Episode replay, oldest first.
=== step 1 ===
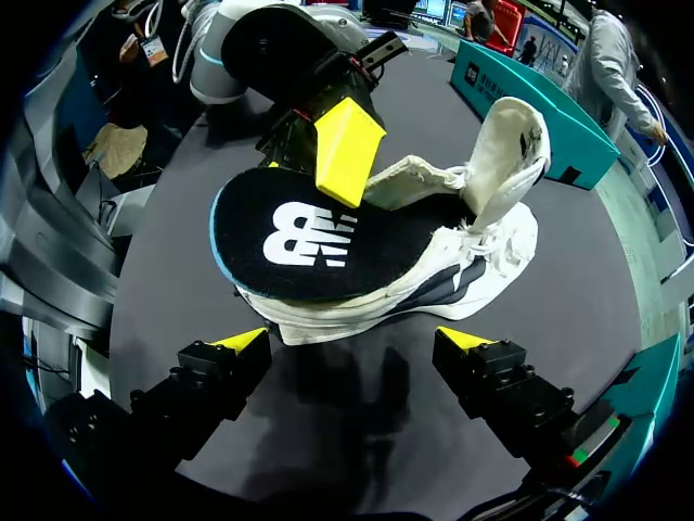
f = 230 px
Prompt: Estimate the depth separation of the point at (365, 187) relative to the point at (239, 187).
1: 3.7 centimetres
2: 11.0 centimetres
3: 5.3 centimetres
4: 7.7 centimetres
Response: 4

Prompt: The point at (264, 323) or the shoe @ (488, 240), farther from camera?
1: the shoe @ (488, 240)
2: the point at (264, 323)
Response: 2

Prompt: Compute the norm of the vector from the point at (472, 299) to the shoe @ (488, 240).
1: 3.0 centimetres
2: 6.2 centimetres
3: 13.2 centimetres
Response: 2

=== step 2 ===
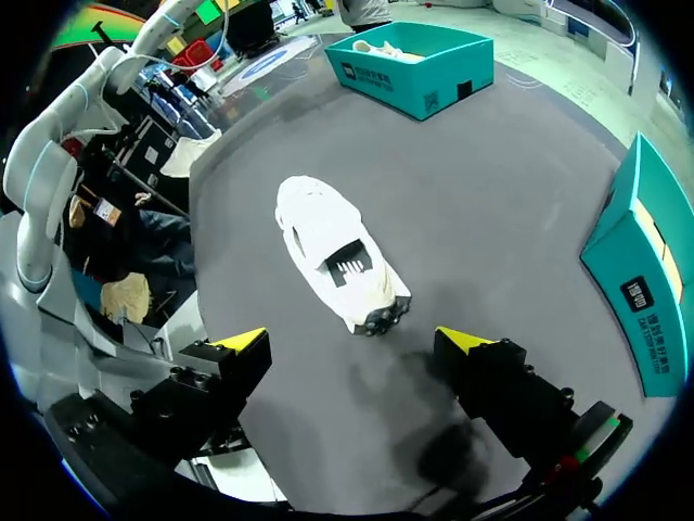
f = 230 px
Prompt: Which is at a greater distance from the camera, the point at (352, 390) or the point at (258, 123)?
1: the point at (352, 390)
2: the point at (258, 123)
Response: 2

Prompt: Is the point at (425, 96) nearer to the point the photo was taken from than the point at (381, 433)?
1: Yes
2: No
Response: 2

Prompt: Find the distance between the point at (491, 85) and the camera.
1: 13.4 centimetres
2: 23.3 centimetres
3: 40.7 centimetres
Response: 3

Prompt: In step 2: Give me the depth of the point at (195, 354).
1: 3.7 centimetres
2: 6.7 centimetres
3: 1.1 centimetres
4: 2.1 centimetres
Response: 2

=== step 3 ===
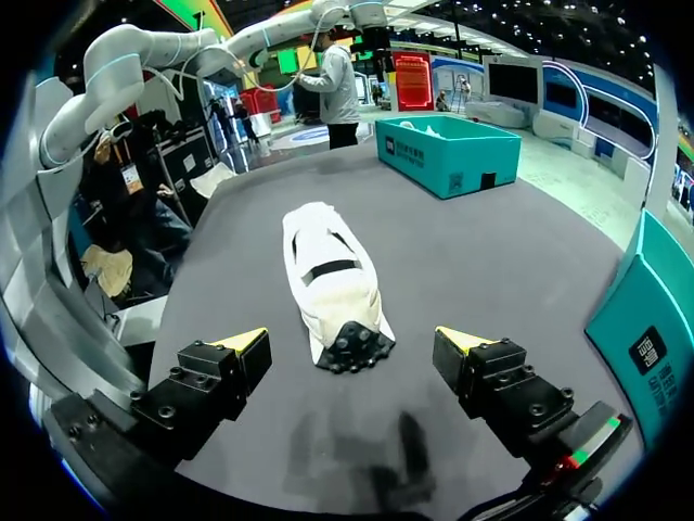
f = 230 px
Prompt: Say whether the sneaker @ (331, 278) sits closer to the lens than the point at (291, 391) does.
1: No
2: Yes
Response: 2

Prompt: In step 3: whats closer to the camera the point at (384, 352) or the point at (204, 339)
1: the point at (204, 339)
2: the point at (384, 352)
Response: 2

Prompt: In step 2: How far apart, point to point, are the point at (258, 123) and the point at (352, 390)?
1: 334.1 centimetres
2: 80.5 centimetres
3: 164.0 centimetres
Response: 2

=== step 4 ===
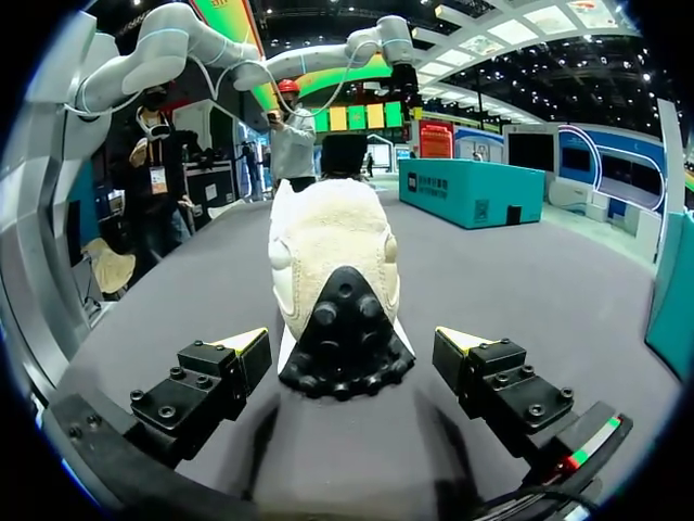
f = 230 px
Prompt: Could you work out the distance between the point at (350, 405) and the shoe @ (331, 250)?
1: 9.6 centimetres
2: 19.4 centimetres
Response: 1

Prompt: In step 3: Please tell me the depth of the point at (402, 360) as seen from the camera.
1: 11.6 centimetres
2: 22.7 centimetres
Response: 2

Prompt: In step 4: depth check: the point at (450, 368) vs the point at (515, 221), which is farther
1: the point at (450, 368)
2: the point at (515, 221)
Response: 2

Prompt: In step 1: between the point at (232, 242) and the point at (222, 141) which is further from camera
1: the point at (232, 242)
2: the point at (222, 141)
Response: 2

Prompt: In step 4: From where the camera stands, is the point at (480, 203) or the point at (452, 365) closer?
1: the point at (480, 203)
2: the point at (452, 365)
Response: 2

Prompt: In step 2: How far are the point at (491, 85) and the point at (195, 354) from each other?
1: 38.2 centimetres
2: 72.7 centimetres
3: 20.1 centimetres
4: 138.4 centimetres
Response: 2

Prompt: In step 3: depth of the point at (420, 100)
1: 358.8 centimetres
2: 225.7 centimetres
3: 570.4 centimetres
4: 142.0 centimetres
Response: 3

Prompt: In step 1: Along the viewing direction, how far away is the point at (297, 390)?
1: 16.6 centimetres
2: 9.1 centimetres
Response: 1

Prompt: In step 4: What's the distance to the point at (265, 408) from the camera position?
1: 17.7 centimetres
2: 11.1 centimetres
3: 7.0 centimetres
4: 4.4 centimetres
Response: 2

